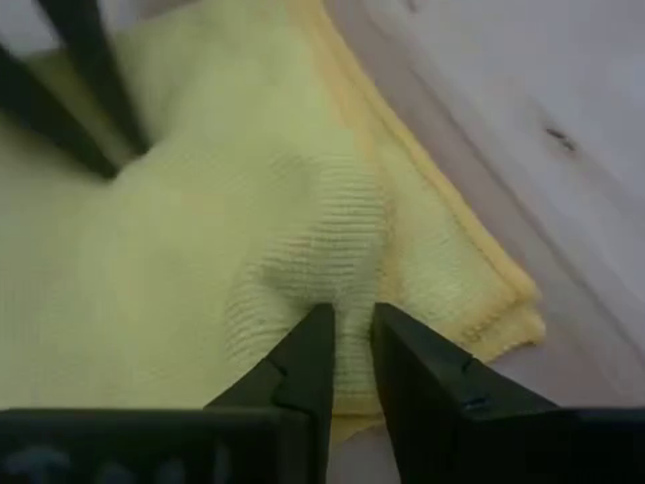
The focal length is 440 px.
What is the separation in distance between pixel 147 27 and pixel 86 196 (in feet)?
0.220

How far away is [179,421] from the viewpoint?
0.113 ft

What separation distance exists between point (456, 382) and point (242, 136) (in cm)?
9.8

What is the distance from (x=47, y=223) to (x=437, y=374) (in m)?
0.123

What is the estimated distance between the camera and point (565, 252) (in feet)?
0.391

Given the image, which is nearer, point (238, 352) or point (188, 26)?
point (238, 352)

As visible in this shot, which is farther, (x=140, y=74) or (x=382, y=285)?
(x=140, y=74)

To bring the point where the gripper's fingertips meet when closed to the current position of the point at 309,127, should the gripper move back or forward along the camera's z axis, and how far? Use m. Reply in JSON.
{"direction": "forward", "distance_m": 0.022}

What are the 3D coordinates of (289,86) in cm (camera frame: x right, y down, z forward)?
(-1.1, -5.0, 14.0)

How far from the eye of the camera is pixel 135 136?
0.137 m

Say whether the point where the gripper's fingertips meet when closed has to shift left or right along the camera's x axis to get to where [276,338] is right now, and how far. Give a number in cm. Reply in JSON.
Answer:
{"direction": "left", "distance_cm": 1.9}

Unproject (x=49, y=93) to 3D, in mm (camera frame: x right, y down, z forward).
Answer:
(-80, -43, 125)

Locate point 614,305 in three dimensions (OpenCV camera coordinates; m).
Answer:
(0.074, 0.016, 0.112)

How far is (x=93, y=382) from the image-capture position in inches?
4.47

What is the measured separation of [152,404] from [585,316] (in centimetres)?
11.3

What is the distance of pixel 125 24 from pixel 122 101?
5.9 centimetres

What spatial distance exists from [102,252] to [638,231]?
151 millimetres

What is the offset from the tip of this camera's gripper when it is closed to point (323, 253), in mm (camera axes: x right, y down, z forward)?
(-8, -17, 0)

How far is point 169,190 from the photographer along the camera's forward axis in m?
0.133

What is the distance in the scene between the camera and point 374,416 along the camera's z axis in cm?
10.6

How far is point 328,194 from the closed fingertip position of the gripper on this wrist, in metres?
0.033

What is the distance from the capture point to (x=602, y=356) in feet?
0.353

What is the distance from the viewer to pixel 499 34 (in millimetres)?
153

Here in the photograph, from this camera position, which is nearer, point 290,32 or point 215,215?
point 215,215

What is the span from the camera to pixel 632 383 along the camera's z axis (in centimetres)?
10.4
